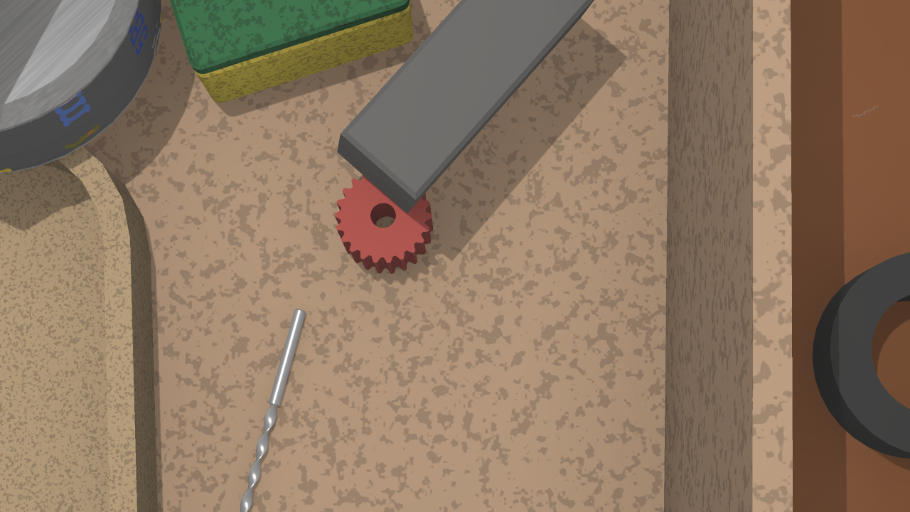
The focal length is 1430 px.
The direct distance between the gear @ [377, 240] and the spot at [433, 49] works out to 5 centimeters.
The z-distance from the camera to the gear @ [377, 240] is 37 centimeters.
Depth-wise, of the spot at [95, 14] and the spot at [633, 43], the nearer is the spot at [95, 14].
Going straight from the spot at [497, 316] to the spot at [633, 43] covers 9 centimeters.
